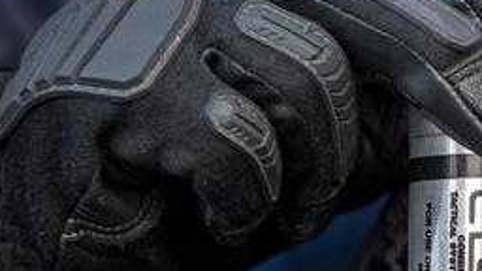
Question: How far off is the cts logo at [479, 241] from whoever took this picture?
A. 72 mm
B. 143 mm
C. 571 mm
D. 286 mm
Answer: C

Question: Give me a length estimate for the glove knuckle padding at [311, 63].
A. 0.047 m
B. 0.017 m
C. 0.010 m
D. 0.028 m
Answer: A

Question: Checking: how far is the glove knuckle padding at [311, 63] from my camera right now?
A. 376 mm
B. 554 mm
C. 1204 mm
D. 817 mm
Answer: B

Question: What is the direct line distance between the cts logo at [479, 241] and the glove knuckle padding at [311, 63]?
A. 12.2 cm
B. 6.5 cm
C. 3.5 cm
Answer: B

